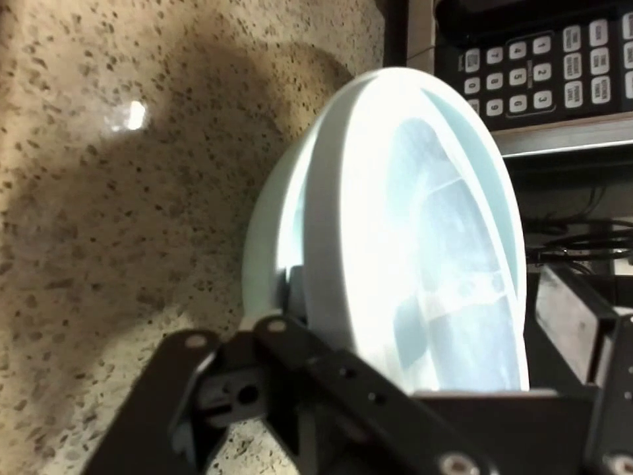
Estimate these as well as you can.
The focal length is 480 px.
Tell me how far into the scene the spot at pixel (x=69, y=330) sits, measured from the camera.
A: 16.3 cm
B: 7.6 cm

A

The spot at pixel (x=318, y=361) — depth?
A: 9.8 cm
B: 3.0 cm
C: 1.7 cm
D: 5.4 cm

A

Say the depth of the spot at pixel (x=487, y=438).
A: 12.3 cm
B: 8.4 cm

B

Along the viewing direction, how far away is the spot at pixel (x=170, y=272)?
A: 10.7 cm
B: 19.8 cm

B

